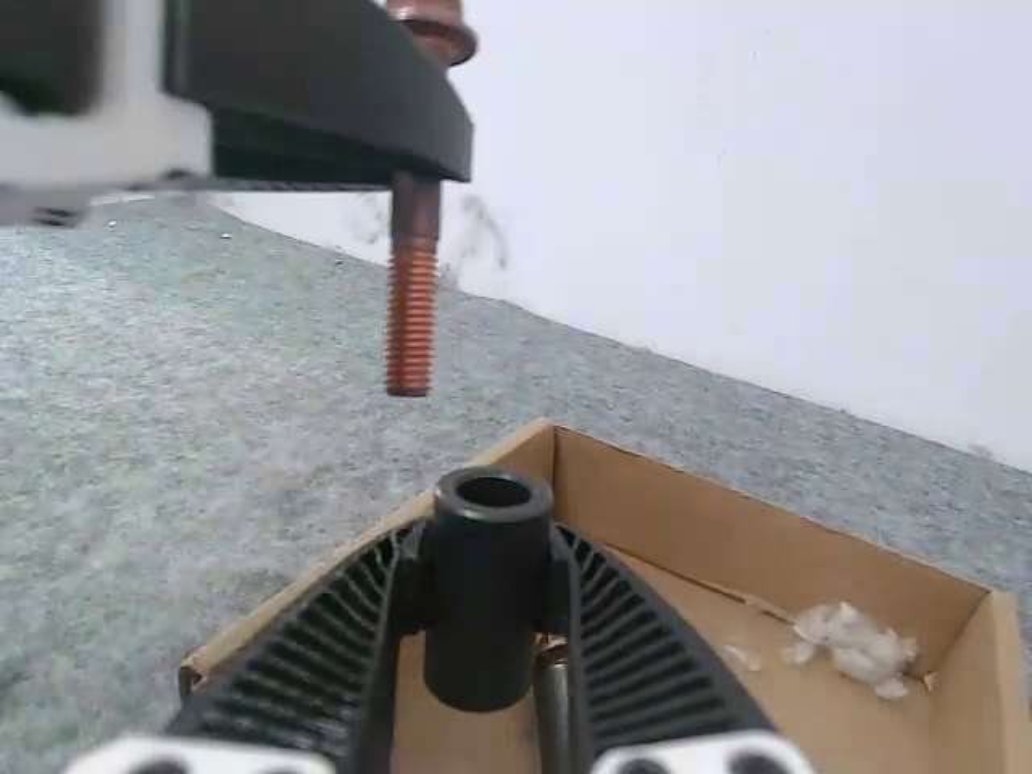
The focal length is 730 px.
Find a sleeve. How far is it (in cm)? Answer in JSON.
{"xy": [484, 582], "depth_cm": 11.2}
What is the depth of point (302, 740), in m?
0.08
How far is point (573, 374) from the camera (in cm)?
38.6
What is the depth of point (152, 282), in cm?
44.3
